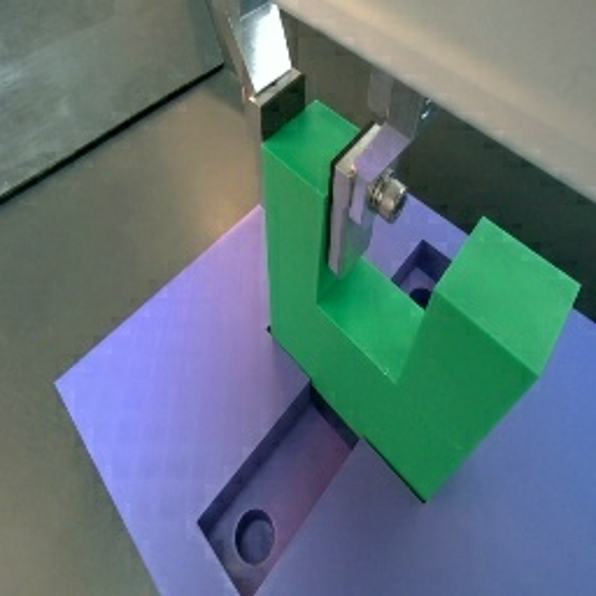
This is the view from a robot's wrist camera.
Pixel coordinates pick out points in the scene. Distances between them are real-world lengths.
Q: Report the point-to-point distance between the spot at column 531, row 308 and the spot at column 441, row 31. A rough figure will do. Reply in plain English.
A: Estimated: 0.07 meters.
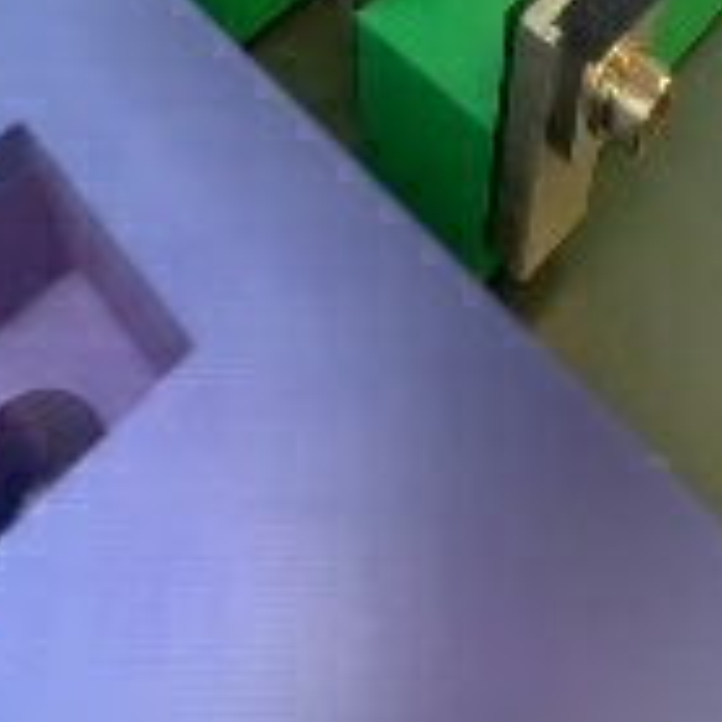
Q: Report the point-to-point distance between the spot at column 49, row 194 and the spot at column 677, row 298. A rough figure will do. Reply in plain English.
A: Estimated: 0.11 meters.
